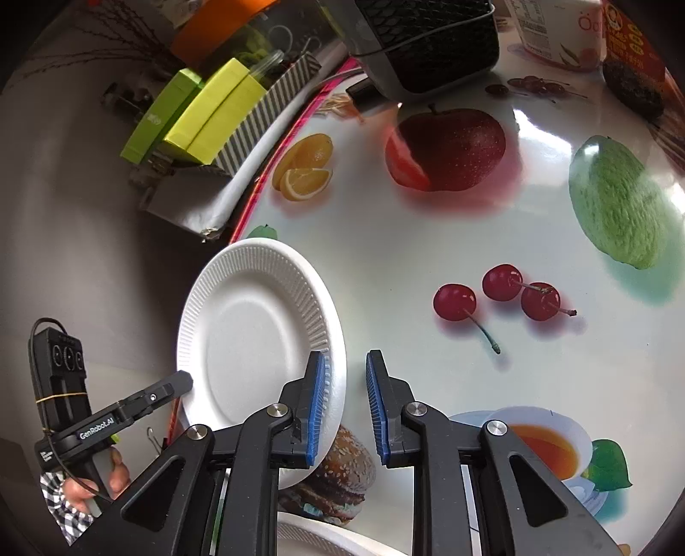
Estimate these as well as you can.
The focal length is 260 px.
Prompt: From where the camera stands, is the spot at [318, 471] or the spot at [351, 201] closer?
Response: the spot at [318, 471]

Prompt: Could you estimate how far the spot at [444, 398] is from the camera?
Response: approximately 10.6 cm

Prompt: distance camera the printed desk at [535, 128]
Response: approximately 10.9 cm

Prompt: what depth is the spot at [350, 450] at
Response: approximately 12.1 cm

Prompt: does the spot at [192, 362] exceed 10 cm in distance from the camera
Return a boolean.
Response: true

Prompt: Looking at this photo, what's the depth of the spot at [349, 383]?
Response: approximately 13.3 cm

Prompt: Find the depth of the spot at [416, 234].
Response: approximately 13.6 cm

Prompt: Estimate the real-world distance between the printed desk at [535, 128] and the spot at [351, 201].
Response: approximately 13.7 cm

